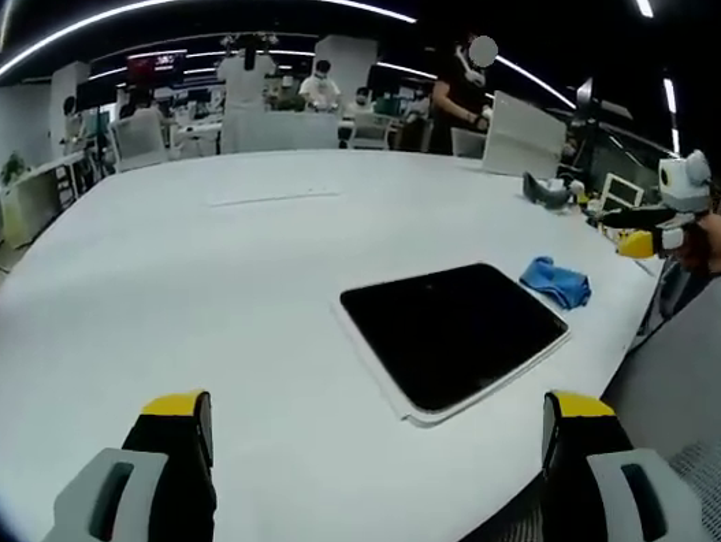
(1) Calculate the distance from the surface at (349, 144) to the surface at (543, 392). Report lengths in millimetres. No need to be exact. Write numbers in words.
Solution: Three thousand three hundred twenty-one millimetres.
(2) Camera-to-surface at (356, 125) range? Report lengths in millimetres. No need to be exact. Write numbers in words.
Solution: Three thousand two hundred thirty millimetres.
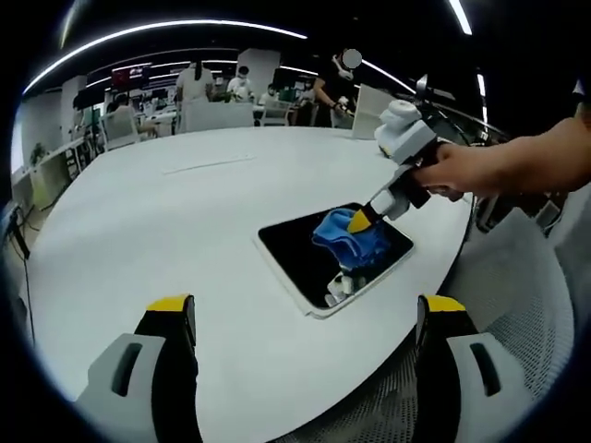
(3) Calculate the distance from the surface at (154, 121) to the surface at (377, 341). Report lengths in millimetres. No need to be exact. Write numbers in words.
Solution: Two thousand nine hundred sixty-four millimetres.
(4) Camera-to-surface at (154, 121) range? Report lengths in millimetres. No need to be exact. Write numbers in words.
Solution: One thousand seven hundred seventy-five millimetres.
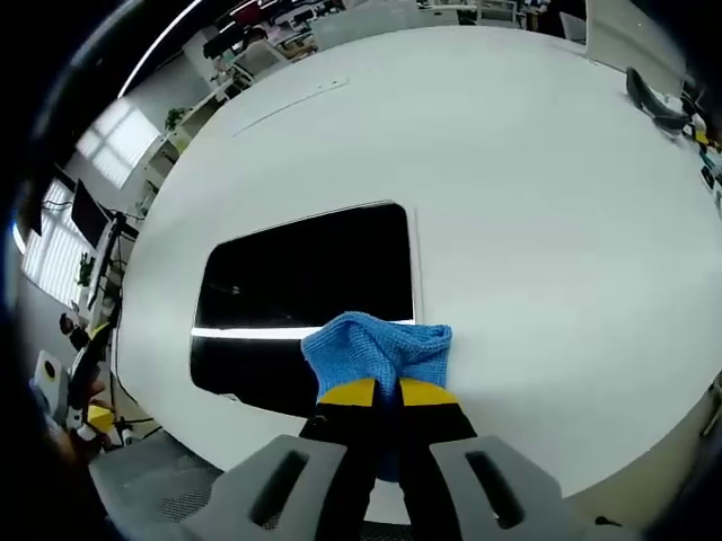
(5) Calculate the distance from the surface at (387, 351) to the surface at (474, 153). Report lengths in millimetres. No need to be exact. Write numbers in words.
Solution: One hundred eighty-six millimetres.
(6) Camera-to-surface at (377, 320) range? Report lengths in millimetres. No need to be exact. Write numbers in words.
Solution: One hundred eleven millimetres.
